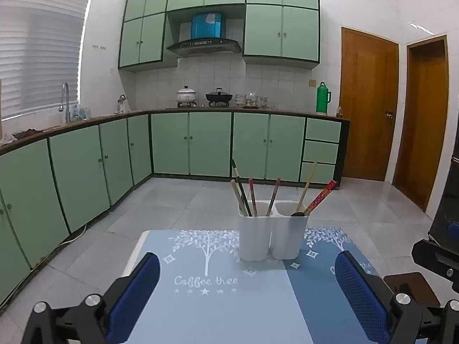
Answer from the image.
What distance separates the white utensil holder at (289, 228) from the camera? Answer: 46 cm
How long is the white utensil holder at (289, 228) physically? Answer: 14 cm
